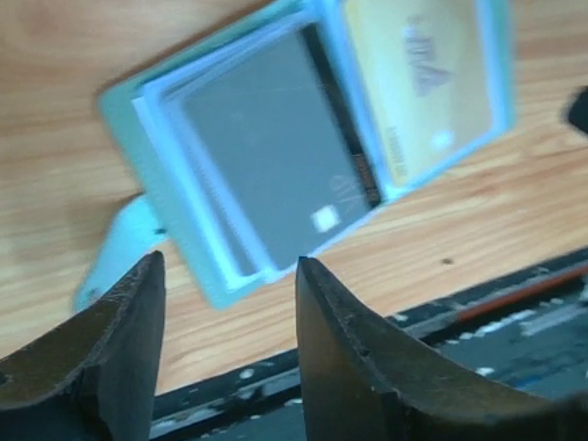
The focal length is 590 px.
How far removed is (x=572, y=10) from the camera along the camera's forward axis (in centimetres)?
26.8

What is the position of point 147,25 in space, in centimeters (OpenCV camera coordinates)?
(-4.6, -6.2, 18.0)

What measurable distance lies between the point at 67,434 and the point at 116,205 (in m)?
0.151

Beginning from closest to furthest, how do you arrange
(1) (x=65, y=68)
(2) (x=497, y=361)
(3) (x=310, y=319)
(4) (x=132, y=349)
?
(4) (x=132, y=349), (3) (x=310, y=319), (1) (x=65, y=68), (2) (x=497, y=361)

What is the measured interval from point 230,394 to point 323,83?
0.155 m

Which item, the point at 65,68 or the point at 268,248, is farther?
the point at 268,248

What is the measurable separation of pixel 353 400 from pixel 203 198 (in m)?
0.136

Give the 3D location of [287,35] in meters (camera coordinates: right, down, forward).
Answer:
(-0.003, -0.062, 0.196)

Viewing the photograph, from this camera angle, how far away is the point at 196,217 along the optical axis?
0.692 feet

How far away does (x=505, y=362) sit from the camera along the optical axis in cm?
37.9

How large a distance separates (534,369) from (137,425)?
350mm

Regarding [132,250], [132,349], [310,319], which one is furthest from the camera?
[132,250]

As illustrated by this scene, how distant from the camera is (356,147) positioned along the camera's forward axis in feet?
0.754

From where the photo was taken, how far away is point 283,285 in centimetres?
25.8

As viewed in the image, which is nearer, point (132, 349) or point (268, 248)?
point (132, 349)

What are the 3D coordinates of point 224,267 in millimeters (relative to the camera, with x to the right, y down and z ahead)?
(-27, 18, 227)

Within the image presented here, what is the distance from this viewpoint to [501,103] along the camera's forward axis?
264 mm

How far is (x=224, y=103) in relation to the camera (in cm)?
19.5

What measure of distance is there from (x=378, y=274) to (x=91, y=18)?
0.176 meters

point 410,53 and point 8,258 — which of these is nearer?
point 8,258

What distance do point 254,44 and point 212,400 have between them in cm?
16.8

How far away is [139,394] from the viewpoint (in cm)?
10.5

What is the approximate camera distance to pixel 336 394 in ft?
0.309
